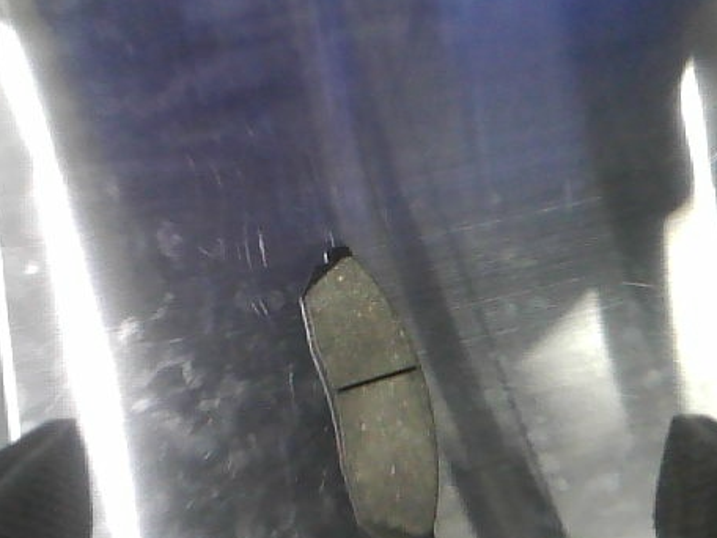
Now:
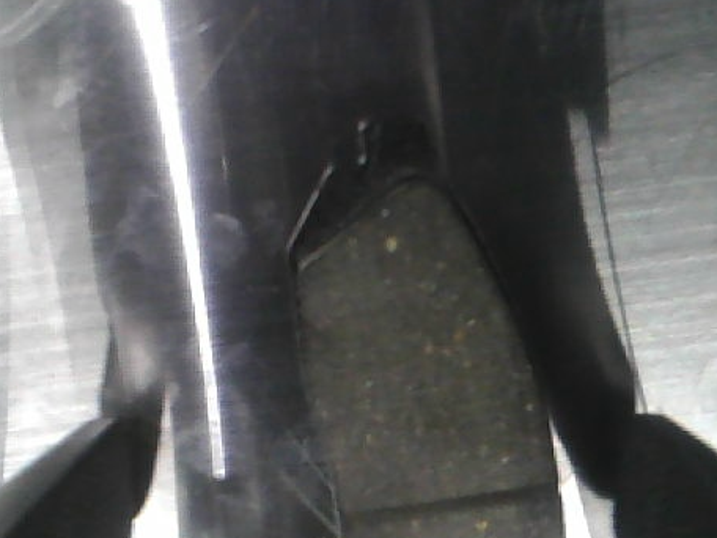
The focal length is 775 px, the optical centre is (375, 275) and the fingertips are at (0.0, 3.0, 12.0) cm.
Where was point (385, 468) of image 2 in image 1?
[348, 365]
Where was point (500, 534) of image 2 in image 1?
[399, 388]
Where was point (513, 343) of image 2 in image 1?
[391, 306]
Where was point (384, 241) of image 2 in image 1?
[337, 277]
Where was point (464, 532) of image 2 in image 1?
[384, 390]
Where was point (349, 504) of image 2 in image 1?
[335, 383]
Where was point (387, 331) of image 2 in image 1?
[342, 310]
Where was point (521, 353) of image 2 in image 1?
[395, 309]
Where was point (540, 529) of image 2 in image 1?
[415, 384]
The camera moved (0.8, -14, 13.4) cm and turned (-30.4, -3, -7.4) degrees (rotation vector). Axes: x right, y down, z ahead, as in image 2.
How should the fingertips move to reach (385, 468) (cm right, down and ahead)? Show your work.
Same point in image 1: (348, 365)
Lens distortion: small
Corrected for the turn = (348, 365) rotated by (30.4, 3, 7.4) degrees = (405, -67)
Parallax in y = -67 − 468 = -535 px
Pixels from centre = -67 − 275 = -342 px
Depth = (focal length × move down − pixels from centre × move ahead) ÷ parallax = (775 × (-14) − (-342) × 13.4) ÷ (-535) = (-10850 − (-4582.8)) ÷ (-535) = -6267.2 ÷ (-535) = 11.7 cm
Right of the camera = (x − centre x) × depth ÷ focal length = (385 − 375) × 11.7 ÷ 775 = 0.2 cm
Down from the camera = (y − centre y) × depth ÷ focal length = (468 − 275) × 11.7 ÷ 775 = 2.9 cm
Offset = (right, down, depth) − fingertips = (0.2, 2.9, 11.7) − (0.0, 3.0, 12.0) = (0.2, -0.1, -0.3) cm
Between the fingers? yes
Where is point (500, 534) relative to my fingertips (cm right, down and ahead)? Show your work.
Same point in image 1: (399, 388)
Lens distortion: small
Corrected for the turn = (399, 388) rotated by (30.4, 3, 7.4) degrees = (456, -34)
Parallax in y = -34 − 534 = -568 px
Pixels from centre = -34 − 275 = -309 px
Depth = (focal length × move down − pixels from centre × move ahead) ÷ parallax = (775 × (-14) − (-309) × 13.4) ÷ (-568) = (-10850 − (-4140.6)) ÷ (-568) = -6709.4 ÷ (-568) = 11.8 cm
Right of the camera = (x − centre x) × depth ÷ focal length = (500 − 375) × 11.8 ÷ 775 = 1.9 cm
Down from the camera = (y − centre y) × depth ÷ focal length = (534 − 275) × 11.8 ÷ 775 = 3.9 cm
Offset = (right, down, depth) − fingertips = (1.9, 3.9, 11.8) − (0.0, 3.0, 12.0) = (1.9, 0.9, -0.2) cm
Between the fingers? yes
